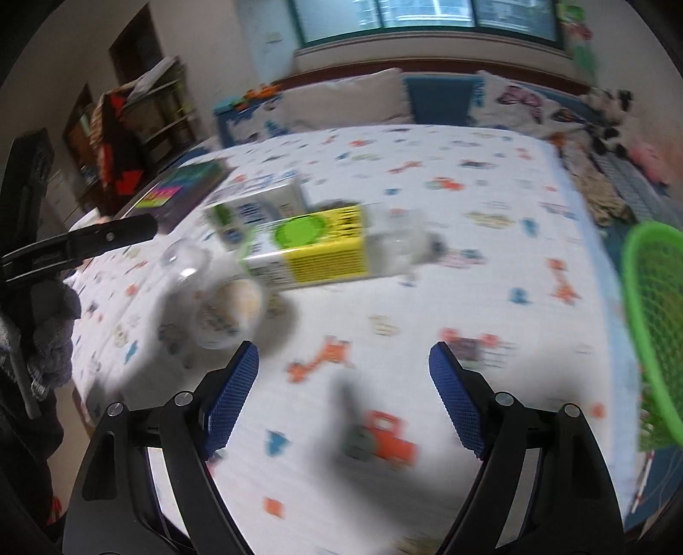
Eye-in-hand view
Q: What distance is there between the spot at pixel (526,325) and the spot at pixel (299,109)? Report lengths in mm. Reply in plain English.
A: Roughly 1275 mm.
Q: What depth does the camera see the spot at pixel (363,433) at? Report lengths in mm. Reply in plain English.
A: It's about 139 mm away.
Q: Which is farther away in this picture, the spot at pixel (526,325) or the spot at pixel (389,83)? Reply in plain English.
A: The spot at pixel (389,83) sits farther back.
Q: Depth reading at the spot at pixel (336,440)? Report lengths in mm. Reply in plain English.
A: 139 mm or so.
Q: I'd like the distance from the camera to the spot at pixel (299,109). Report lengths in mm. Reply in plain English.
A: 1064 mm.
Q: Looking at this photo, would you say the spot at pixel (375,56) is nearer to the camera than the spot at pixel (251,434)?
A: nope
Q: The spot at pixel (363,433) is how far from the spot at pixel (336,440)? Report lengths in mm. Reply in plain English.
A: Just about 17 mm.
